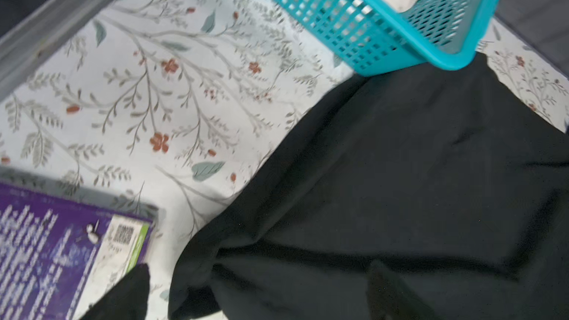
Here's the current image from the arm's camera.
* **the purple book near <14, 257> distance along gripper axis:** 2.3 in
* **depth reading for the turquoise basket near <381, 39>:** 9.4 in
* **the turquoise basket near <381, 39> horizontal side vs hand:** Right
